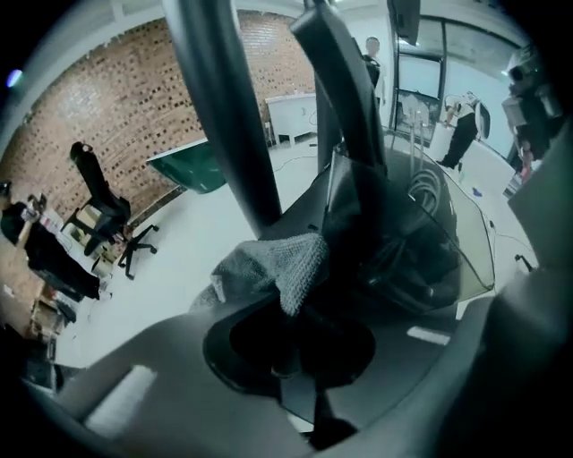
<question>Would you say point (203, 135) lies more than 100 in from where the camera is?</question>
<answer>No</answer>
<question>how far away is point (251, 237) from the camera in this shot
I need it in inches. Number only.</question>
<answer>39.0</answer>
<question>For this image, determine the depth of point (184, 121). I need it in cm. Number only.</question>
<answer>122.3</answer>
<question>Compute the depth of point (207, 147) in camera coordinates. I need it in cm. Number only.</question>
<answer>116.3</answer>
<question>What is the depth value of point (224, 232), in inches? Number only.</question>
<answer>41.8</answer>
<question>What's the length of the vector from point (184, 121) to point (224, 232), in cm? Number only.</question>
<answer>163.6</answer>
